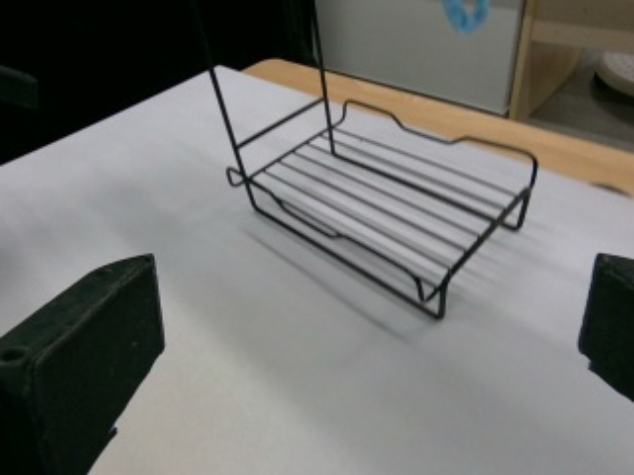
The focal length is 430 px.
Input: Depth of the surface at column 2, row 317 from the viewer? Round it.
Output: 0.34 m
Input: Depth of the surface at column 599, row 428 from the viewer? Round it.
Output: 0.22 m
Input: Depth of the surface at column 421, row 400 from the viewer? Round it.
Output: 0.24 m
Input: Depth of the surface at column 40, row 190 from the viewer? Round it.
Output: 0.47 m
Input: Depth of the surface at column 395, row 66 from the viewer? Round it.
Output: 1.63 m
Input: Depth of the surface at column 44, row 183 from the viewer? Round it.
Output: 0.48 m
